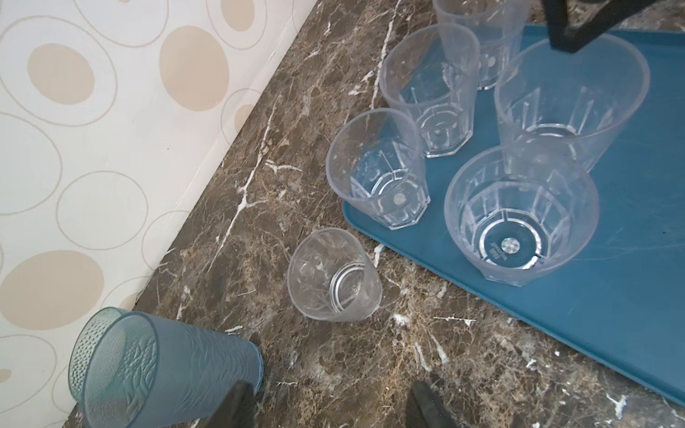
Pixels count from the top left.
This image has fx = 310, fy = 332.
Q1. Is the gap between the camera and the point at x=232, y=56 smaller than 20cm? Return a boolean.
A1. false

